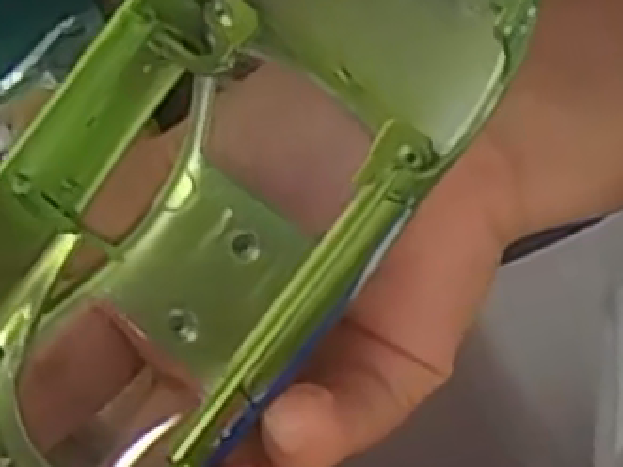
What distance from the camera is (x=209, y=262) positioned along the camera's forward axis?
0.630 ft

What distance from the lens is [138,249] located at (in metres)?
0.194

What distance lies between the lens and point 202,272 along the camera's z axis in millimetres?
192

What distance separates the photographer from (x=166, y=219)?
0.194 meters

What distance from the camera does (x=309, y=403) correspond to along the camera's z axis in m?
0.169
